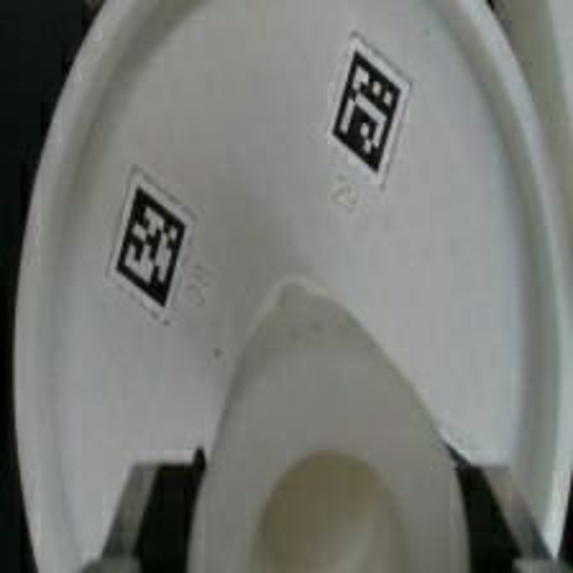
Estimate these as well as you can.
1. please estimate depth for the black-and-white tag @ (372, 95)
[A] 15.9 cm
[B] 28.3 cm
A
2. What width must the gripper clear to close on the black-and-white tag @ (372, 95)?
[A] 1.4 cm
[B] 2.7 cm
B
